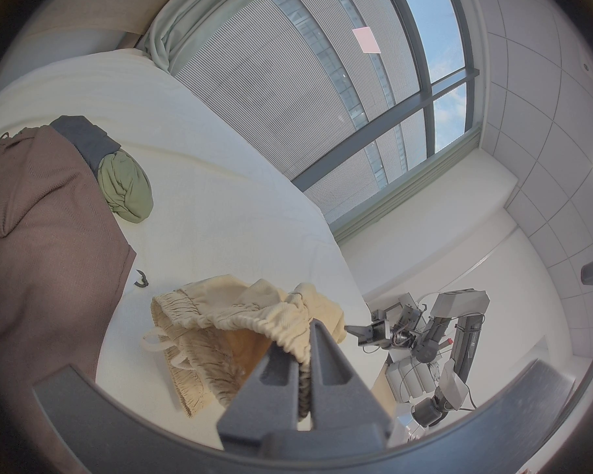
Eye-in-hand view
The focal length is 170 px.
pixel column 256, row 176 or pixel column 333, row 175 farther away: pixel column 333, row 175
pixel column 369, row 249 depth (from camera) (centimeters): 207.0
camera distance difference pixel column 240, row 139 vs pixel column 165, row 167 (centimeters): 59.5
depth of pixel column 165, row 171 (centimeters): 31.3
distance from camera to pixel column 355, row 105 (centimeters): 111.8
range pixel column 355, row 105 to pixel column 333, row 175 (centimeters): 66.2
